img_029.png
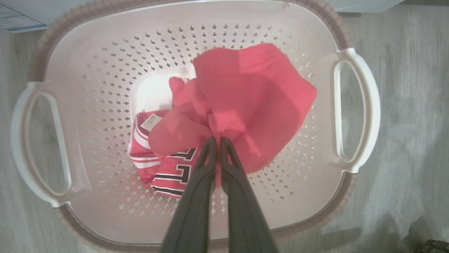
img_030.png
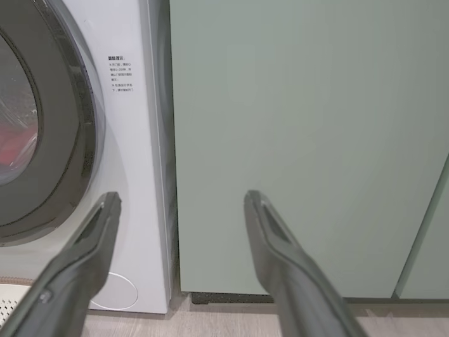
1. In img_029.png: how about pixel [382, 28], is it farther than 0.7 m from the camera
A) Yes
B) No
B
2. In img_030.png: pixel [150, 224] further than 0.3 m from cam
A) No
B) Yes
B
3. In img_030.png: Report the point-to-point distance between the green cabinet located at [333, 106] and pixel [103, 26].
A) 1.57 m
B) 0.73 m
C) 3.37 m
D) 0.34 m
D
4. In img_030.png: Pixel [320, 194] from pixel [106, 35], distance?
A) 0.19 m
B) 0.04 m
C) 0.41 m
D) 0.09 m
C
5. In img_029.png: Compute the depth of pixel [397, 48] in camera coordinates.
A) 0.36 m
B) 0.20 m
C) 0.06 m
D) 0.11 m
A
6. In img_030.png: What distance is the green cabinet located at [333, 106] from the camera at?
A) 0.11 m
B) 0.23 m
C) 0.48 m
C
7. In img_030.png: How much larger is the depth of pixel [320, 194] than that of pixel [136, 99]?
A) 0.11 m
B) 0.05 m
A
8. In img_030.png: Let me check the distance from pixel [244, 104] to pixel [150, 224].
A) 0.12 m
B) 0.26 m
B
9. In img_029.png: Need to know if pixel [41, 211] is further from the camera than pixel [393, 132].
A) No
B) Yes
A
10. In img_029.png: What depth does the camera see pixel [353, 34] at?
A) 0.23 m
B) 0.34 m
B
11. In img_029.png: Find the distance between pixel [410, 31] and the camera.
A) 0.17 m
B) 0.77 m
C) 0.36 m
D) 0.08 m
C
